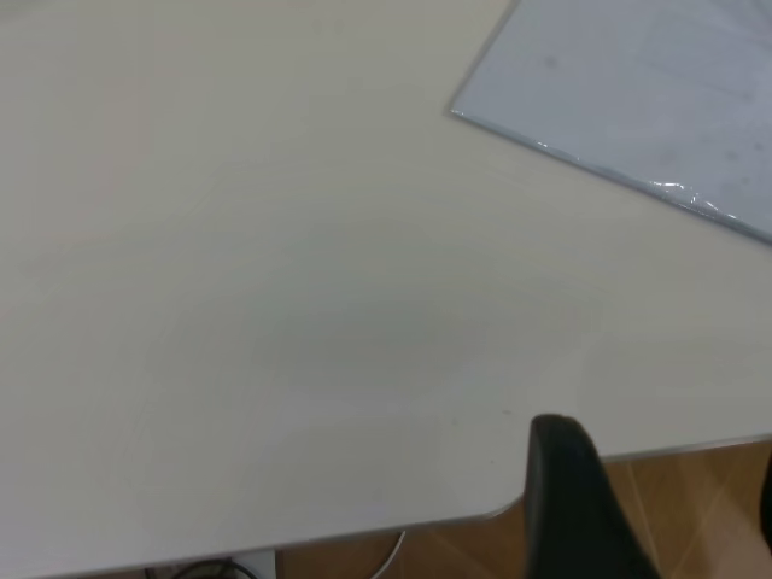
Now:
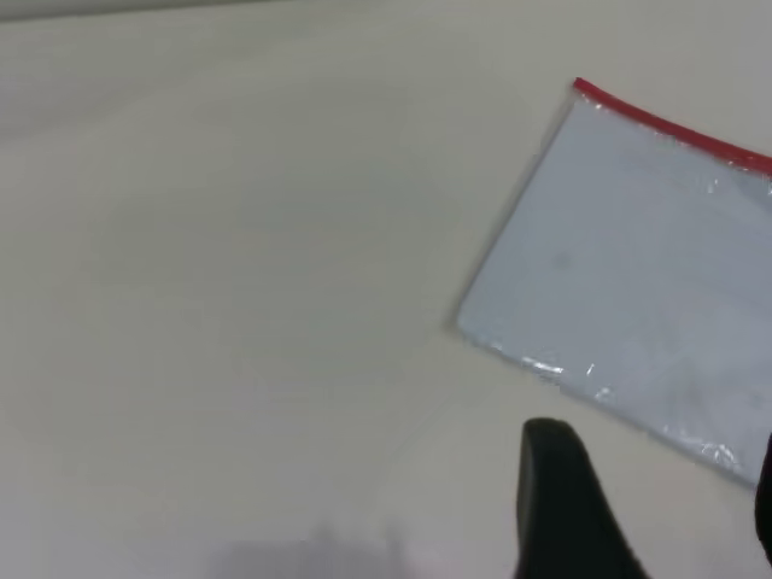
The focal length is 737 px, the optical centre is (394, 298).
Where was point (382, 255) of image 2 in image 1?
[386, 59]
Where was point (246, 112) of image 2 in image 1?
out of view
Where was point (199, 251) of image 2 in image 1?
[224, 59]
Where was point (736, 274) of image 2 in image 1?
[706, 64]
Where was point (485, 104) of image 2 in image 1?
out of view
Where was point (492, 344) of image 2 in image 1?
[485, 124]
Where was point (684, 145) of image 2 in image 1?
out of view
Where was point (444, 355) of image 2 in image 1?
[442, 133]
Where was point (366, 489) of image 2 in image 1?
[372, 235]
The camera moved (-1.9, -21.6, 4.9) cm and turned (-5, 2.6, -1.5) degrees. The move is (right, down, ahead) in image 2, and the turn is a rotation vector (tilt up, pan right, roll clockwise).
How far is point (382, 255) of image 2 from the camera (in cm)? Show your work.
In image 1: (386, 59)
Lens distortion: small
Corrected for the turn = (386, 59) rotated by (5, -2.6, 1.5) degrees = (359, -15)
Disparity in y = -15 - 255 = -270 px
Pixels from centre = -15 - 298 = -313 px
Depth = (focal length × move down - pixels from centre × move ahead) / disparity = (737 × (-21.6) - (-313) × 4.9) / (-270) = (-15919.2 - (-1533.7)) / (-270) = -14385.5 / (-270) = 53.3 cm
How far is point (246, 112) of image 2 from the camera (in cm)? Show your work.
In image 1: out of view, so can't triangulate
Depth by eye ≈ 57.0 cm
